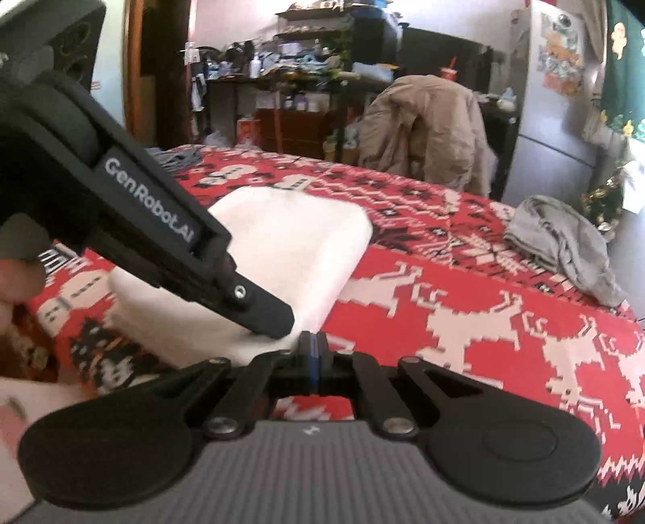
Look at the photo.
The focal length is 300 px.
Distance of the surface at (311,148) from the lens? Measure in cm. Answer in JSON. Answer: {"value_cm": 183.9}
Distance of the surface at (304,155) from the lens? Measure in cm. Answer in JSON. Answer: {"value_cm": 187.5}
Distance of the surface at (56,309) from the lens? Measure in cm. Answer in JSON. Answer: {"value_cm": 19.4}
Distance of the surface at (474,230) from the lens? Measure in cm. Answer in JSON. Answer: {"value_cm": 37.5}
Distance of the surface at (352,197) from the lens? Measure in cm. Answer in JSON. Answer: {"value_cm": 43.9}
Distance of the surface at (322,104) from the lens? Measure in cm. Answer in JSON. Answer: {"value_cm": 173.4}
